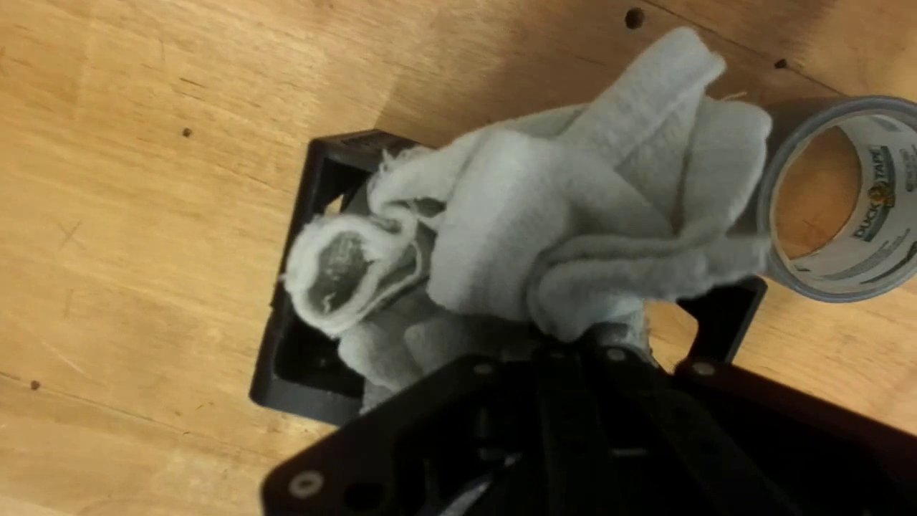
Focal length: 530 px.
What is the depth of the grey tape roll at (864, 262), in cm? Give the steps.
Actual span: about 9.2 cm
Opposite edges: (832, 99), (832, 302)
Span in pixels = 302 - 99 = 203 px
Depth = focal length * actual span / span in pixels = 530 * 9.2 / 203 = 24.0 cm
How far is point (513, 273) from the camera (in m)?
0.137
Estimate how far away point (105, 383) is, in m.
0.296
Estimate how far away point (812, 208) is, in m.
0.283
